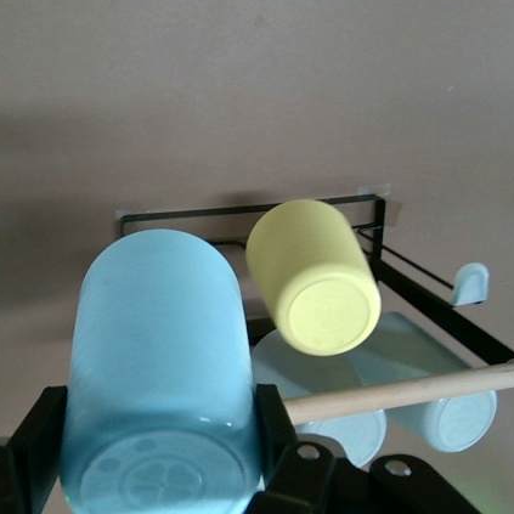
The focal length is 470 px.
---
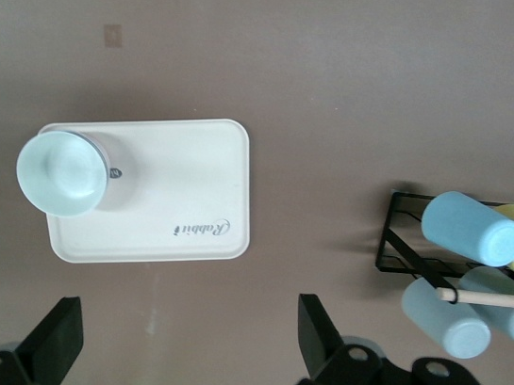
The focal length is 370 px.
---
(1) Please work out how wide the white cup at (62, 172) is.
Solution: 123 mm.
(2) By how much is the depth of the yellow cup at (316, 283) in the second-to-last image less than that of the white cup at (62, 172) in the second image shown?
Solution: 273 mm.
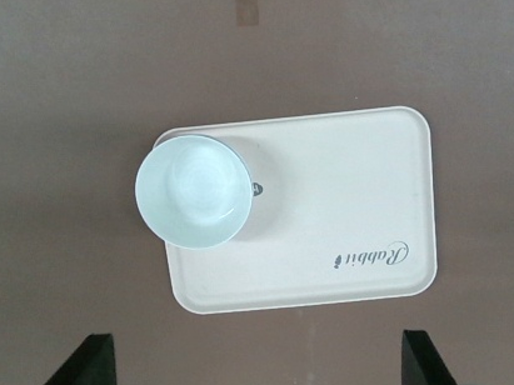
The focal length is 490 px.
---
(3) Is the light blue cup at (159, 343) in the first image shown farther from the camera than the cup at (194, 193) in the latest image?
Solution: No.
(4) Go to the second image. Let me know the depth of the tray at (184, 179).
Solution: 544 mm.
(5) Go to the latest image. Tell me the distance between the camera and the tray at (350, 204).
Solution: 547 mm.
